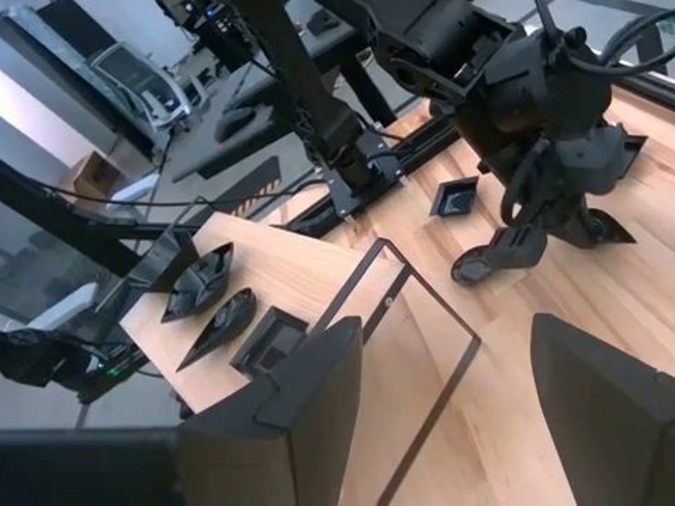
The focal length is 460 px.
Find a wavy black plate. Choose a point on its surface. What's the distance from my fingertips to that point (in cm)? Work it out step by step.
Where the fingertips would meet: pixel (451, 334), depth ≈ 10.9 cm
Wavy black plate: pixel (203, 283), depth ≈ 49.2 cm
Ahead = object depth − fingertip depth = 49.2 − 10.9 = 38.3 cm
Right of the fingertips ≈ -23.1 cm
Down from the fingertips ≈ 1.1 cm
Distance = √(ahead² + right² + down²) = √(38.3² + (-23.1)² + 1.1²) = 44.7 cm
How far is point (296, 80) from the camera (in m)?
0.561
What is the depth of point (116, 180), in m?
4.410
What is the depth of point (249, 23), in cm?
48.9
